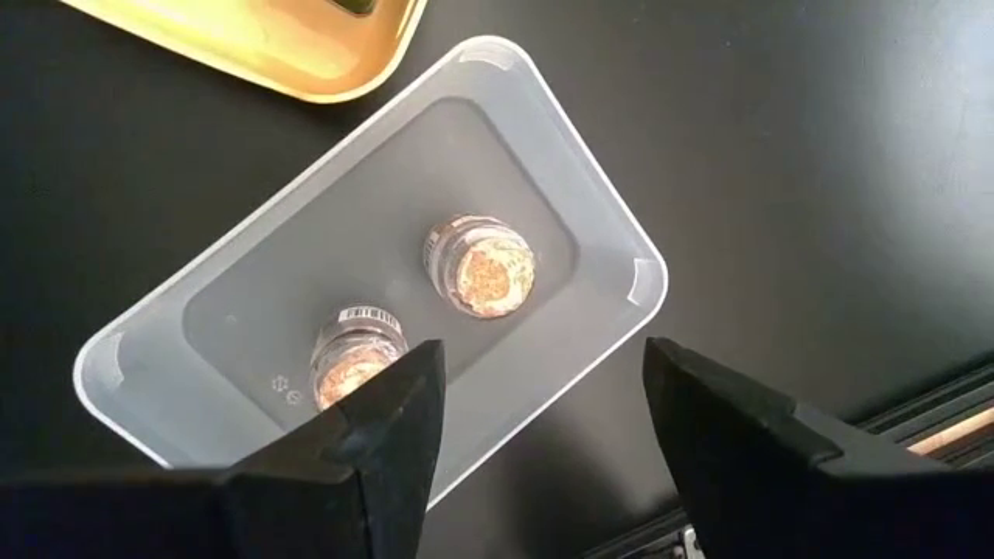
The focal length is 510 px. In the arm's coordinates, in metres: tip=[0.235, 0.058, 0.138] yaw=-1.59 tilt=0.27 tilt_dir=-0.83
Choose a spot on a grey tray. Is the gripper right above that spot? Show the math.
Grey tray: at (389, 247)
Spot straight below the gripper: (479, 289)
Gap right in the image ≈ -0.034 m
Gap up in the image ≈ 0.010 m
Image right, in the arm's axes = (cos(yaw), sin(yaw)) = (cos(-1.59), sin(-1.59)) = (-0.019, -1.000)
Image up, in the arm's axes = (-sin(yaw), cos(yaw)) = (1.000, -0.019)
Move = gap right × image right + gap up × image up = -0.034 × (-0.019, -1.000) + 0.010 × (1.000, -0.019) = (0.011, 0.034) m
Target = tip + move = (0.235, 0.058) + (0.011, 0.034) = (0.246, 0.092) m
Distance to move = √(0.011² + 0.034²) = 0.036 m
Lined up (within 0.02 m)? 0.036 ≥ 0.02, so no
